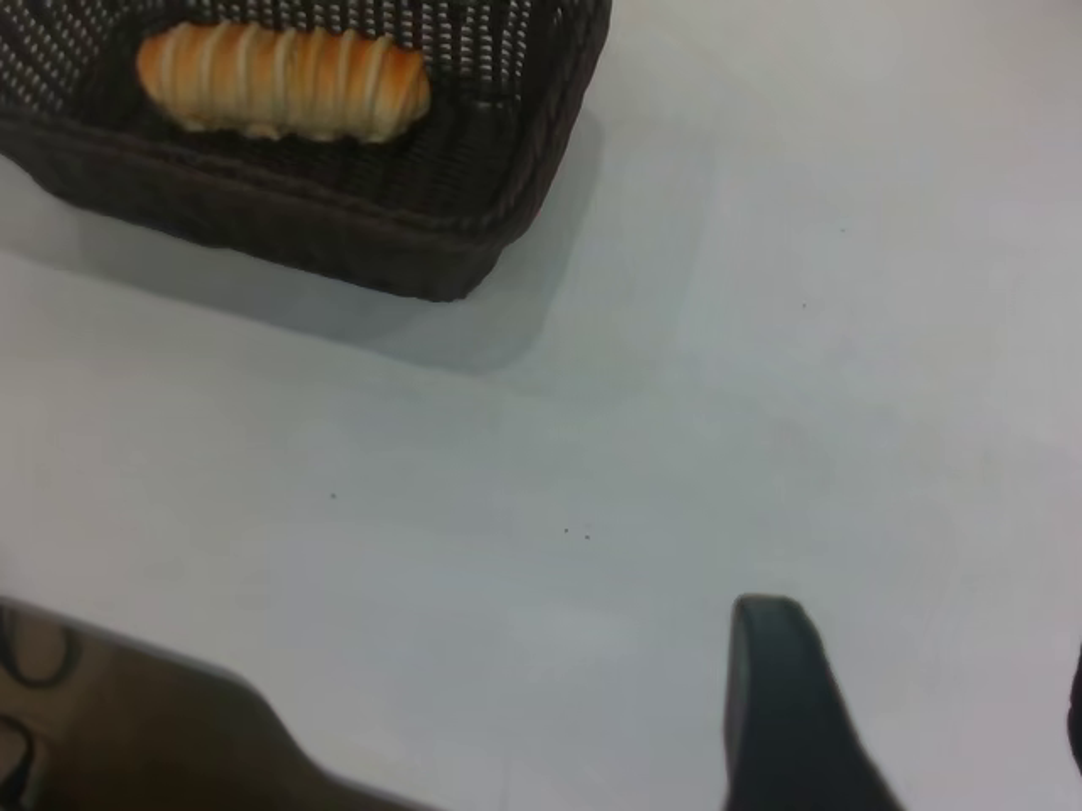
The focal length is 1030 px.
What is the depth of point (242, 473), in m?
0.47
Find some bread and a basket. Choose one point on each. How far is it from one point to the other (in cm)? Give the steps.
Bread: pixel (322, 85), depth ≈ 49.6 cm
Basket: pixel (415, 215), depth ≈ 41.8 cm
Difference in the image plane ≈ 9.4 cm
Depth difference = 49.6 − 41.8 = 7.8 cm
Distance = √(difference in the image plane² + depth difference²) = √(9.4² + 7.8²) = 12.2 cm
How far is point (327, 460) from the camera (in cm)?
47.4
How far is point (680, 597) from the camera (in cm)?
44.8
